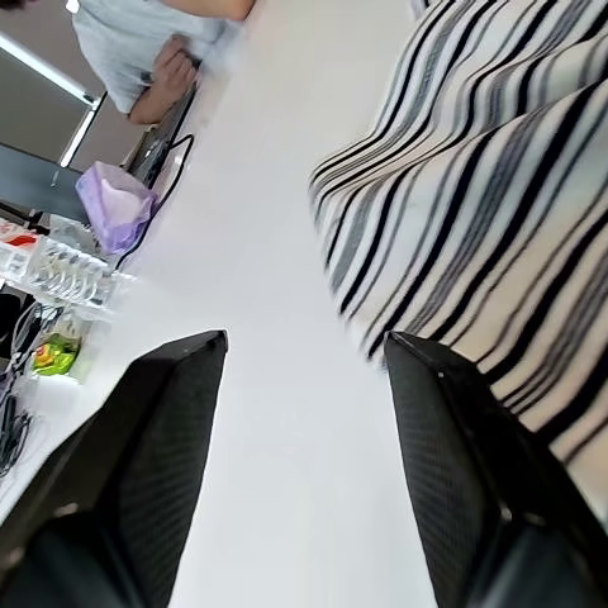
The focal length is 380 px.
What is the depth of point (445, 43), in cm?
18.4
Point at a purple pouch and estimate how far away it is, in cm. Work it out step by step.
Pixel: (118, 203)
Opposite edges: (78, 184), (142, 231)
Size in the image = √((142 − 78)² + (231 − 184)²) = 79 px
Physical size ≈ 12.2 cm
Depth = focal length × physical size / size in the image = 380 × 12.2 / 79 = 58.7 cm
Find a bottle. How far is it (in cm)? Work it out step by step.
Pixel: (42, 266)
Opposite edges: (1, 278), (22, 227)
Size in the image = √((22 − 1)² + (278 − 227)²) = 55 px
Physical size ≈ 6.9 cm
Depth = focal length × physical size / size in the image = 380 × 6.9 / 55 = 47.7 cm
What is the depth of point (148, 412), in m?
0.063
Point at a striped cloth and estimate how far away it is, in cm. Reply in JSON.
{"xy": [521, 215], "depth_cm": 11.8}
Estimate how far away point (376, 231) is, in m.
0.165
